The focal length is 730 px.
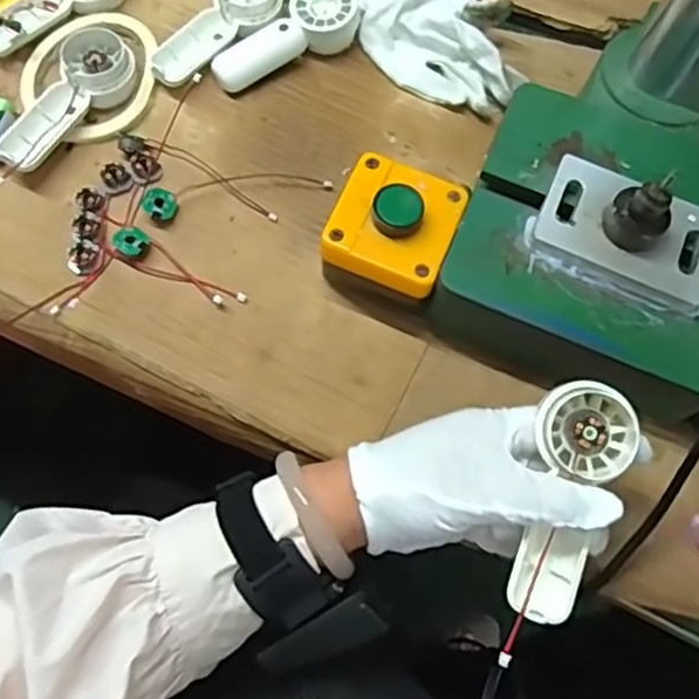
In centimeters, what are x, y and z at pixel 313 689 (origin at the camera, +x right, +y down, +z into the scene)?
(-2.0, 18.5, 42.3)

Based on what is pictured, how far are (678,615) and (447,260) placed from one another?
22.3cm

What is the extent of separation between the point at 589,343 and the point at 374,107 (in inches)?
8.77

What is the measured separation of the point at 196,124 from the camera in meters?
0.479

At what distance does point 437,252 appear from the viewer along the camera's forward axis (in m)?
0.399

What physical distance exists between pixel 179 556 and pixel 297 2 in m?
0.361

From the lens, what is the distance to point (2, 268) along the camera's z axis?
44.7 cm

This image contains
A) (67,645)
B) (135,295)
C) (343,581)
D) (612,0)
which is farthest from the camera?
(612,0)

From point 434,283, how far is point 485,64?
182 mm

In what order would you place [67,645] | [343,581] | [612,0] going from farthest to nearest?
[612,0] → [343,581] → [67,645]

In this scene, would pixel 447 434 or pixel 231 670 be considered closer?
pixel 447 434

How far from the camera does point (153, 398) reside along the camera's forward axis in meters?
0.454

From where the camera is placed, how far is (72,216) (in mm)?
448

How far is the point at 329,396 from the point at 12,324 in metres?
0.195

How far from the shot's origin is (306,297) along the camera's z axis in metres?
0.444

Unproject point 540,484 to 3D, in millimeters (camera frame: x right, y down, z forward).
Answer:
(88, 60, 342)

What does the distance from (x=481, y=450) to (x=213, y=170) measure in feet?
0.830

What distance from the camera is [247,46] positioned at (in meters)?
0.478

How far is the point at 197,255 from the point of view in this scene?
1.494 feet

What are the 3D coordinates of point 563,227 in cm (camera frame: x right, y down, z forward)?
(11.8, -6.8, 39.3)

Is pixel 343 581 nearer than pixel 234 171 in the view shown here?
Yes

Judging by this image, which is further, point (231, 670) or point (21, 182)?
point (21, 182)

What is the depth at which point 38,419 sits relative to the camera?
117.6 cm
